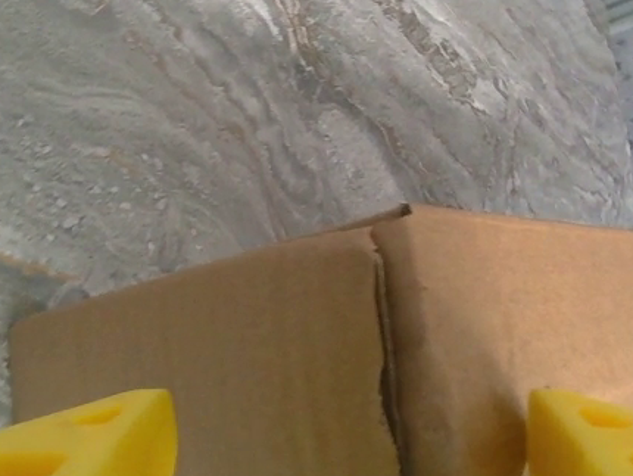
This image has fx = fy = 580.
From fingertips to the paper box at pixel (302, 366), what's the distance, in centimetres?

1.2 cm

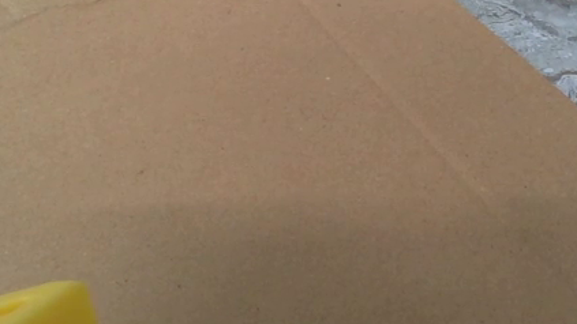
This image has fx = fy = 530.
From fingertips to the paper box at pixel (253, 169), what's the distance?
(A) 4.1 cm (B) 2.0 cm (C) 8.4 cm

(C) 8.4 cm

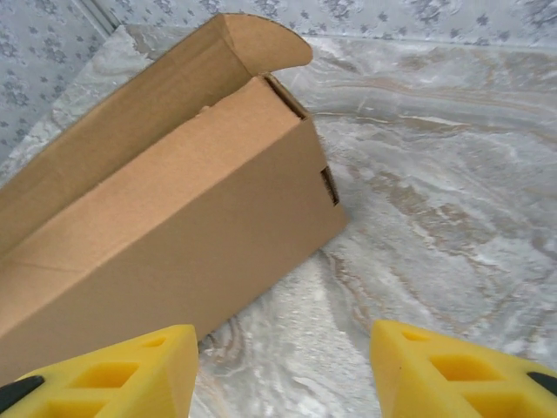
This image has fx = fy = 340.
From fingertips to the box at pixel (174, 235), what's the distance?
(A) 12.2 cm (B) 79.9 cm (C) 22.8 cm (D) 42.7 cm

(A) 12.2 cm

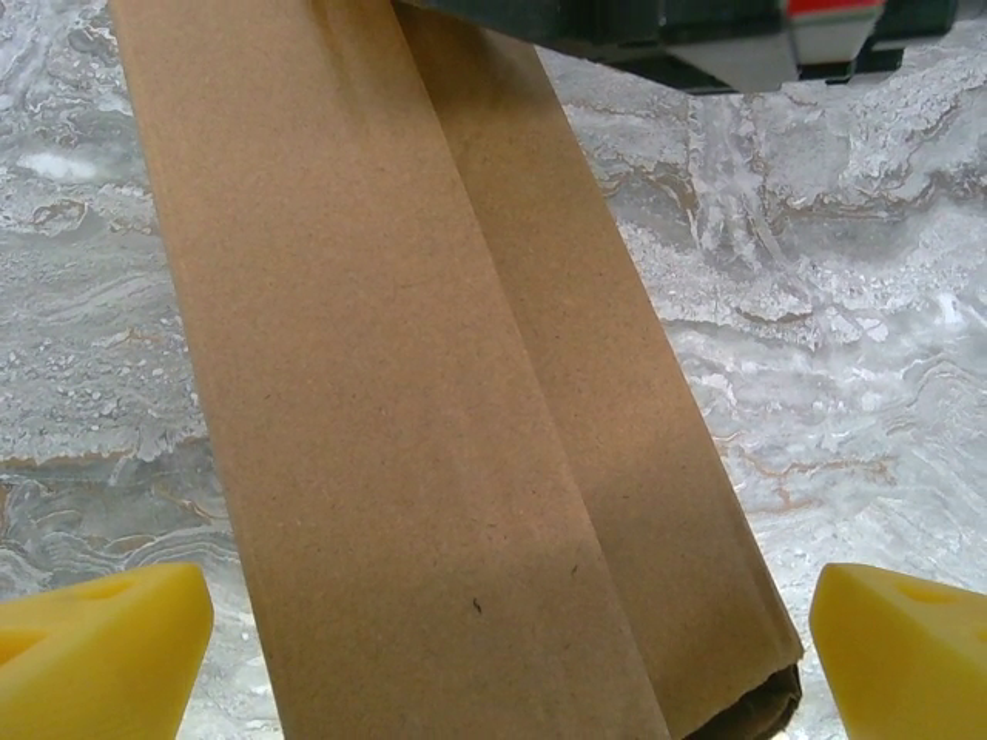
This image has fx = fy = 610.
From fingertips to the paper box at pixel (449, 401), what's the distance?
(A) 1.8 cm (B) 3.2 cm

(B) 3.2 cm

